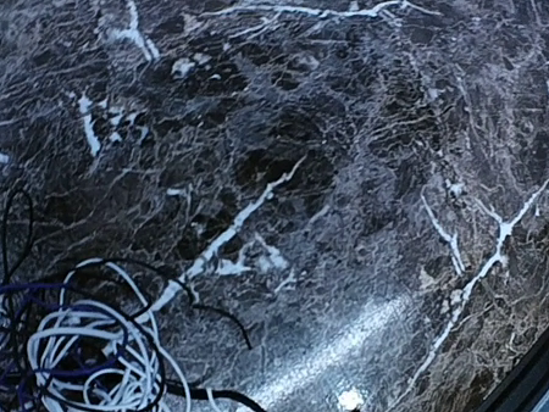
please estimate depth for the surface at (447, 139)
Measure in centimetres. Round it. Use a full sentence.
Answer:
Relative to the camera, the surface at (447, 139) sits at a depth of 32 cm.
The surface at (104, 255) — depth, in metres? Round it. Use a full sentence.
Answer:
From where the picture was taken, the surface at (104, 255) is about 0.22 m away.
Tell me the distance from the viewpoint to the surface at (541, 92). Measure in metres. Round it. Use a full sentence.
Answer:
The range from the camera to the surface at (541, 92) is 0.39 m.
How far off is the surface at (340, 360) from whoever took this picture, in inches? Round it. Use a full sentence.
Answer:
Along the camera's viewing axis, the surface at (340, 360) is 10 in out.
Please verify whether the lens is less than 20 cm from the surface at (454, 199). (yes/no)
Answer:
No
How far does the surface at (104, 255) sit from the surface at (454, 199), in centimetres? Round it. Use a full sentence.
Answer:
The direct distance between the surface at (454, 199) and the surface at (104, 255) works out to 26 cm.
